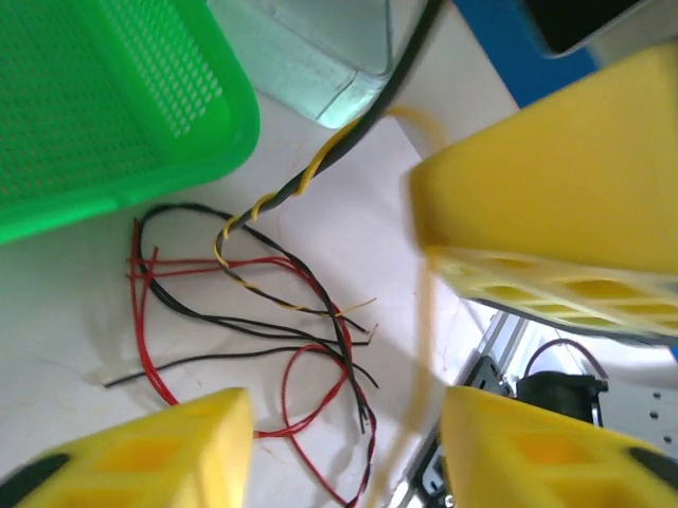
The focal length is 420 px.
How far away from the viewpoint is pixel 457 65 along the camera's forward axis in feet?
1.962

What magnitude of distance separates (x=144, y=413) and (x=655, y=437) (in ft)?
1.264

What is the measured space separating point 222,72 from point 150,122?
3.51 inches

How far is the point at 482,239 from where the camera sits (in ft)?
0.204

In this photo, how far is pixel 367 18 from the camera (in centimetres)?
47.7

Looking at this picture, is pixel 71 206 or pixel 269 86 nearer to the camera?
pixel 71 206

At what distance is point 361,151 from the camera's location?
0.530 meters

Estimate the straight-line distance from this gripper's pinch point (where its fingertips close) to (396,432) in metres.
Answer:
0.348

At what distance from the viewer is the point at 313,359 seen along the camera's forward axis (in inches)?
14.88

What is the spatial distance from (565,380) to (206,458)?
0.392 meters

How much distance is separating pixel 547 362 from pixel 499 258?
0.657 metres

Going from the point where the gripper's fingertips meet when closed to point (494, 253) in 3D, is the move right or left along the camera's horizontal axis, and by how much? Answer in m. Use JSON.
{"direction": "right", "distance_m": 0.022}

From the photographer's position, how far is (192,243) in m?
0.345

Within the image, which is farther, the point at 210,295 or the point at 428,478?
the point at 428,478

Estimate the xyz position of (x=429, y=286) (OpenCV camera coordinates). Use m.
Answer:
(0.112, 0.041, 0.518)

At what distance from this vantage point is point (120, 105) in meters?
0.346

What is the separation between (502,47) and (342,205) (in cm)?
32.1

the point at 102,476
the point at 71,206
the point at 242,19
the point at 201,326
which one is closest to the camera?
the point at 102,476

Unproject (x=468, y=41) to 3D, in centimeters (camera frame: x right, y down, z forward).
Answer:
(18.0, -29.5, 57.5)

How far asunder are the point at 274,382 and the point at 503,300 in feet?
0.964

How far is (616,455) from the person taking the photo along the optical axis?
0.063m

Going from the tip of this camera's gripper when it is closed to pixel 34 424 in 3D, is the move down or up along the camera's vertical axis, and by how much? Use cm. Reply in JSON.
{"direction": "down", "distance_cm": 6.7}

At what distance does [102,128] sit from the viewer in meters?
0.329

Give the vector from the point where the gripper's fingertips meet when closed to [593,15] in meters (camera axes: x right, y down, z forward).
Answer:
(0.070, -0.102, 0.023)

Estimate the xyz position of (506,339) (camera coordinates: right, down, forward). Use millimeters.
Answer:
(234, 120, 582)

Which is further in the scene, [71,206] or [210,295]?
[210,295]

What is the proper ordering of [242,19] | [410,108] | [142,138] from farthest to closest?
[410,108] > [242,19] > [142,138]
